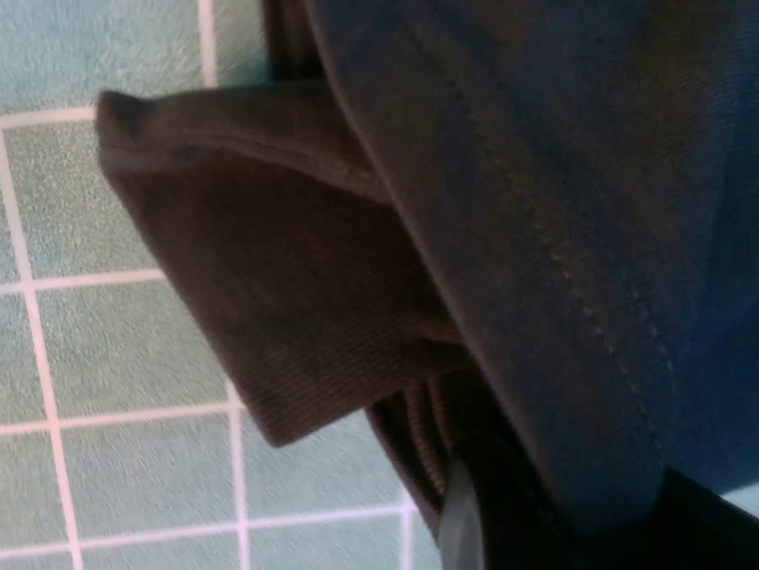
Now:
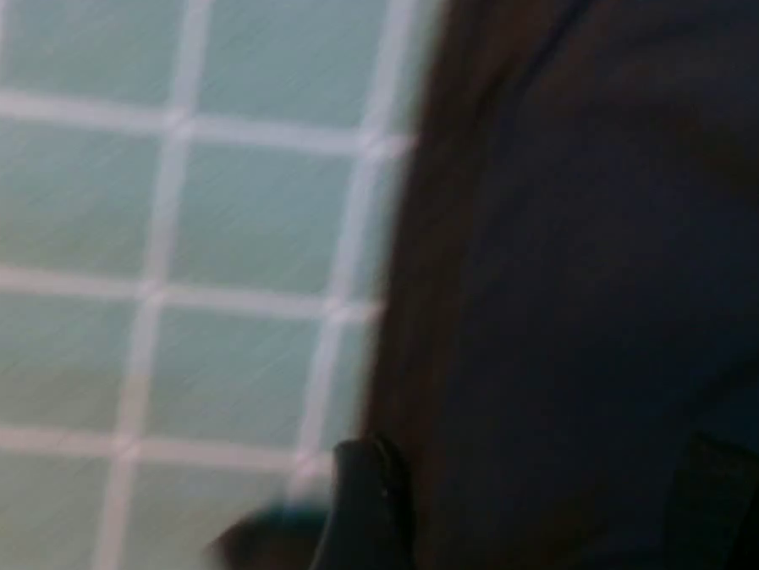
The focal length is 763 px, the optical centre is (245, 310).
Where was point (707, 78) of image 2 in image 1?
out of view
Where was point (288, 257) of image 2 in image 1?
hidden
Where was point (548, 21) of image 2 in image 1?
out of view
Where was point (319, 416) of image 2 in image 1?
hidden
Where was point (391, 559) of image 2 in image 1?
on the gripper
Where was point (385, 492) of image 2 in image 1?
on the gripper
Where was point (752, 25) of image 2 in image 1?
out of view
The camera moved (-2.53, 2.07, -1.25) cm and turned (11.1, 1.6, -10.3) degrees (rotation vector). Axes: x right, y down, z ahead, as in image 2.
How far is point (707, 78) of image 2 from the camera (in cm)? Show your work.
Same point in image 1: out of view, so can't triangulate
Depth by eye ≈ 18.3 cm
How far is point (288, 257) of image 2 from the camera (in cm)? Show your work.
Same point in image 1: hidden, so can't triangulate
Depth by eye ≈ 19.0 cm
